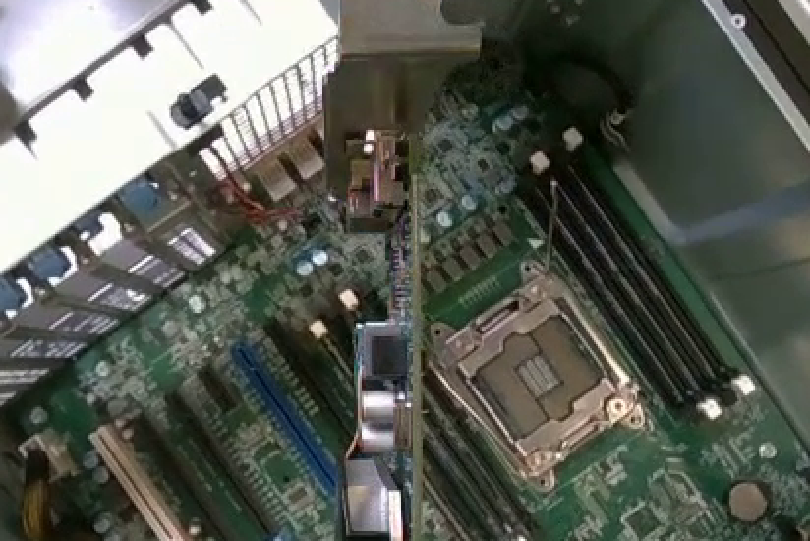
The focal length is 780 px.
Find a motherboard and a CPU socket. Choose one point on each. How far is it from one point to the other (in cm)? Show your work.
Motherboard: at (612, 469), depth ~ 39.3 cm
CPU socket: at (533, 370), depth ~ 39.1 cm
Gap across the image ~ 6.4 cm
Depth gap = 39.3 - 39.1 = 0.2 cm
Total distance = sqrt(gap across the image**2 + depth gap**2) = sqrt(6.4**2 + 0.2**2) = 6.4 cm
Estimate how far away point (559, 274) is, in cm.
39.2
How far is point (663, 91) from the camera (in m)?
0.31
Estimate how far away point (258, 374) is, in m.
0.39
